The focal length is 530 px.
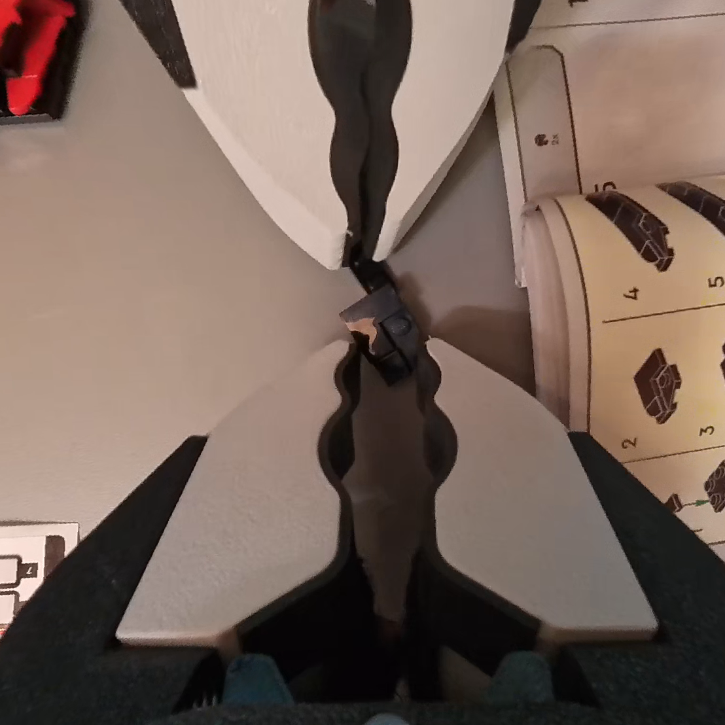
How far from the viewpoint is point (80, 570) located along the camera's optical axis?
0.238 ft

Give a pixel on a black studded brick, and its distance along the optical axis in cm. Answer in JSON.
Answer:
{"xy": [389, 340], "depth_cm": 14.2}

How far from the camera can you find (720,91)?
0.155 meters

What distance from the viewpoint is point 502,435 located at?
0.306 feet

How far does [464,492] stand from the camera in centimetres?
8.1

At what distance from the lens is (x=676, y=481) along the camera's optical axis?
13.6cm

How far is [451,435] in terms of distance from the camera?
0.308 feet

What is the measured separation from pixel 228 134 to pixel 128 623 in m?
0.083

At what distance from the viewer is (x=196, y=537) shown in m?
0.077

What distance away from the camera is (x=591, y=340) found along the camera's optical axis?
0.124 m

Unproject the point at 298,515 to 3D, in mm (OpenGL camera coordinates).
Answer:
(-9, -24, -79)

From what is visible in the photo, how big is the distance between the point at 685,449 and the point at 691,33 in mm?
124

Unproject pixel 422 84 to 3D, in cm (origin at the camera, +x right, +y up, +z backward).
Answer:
(1.2, 5.4, -10.5)
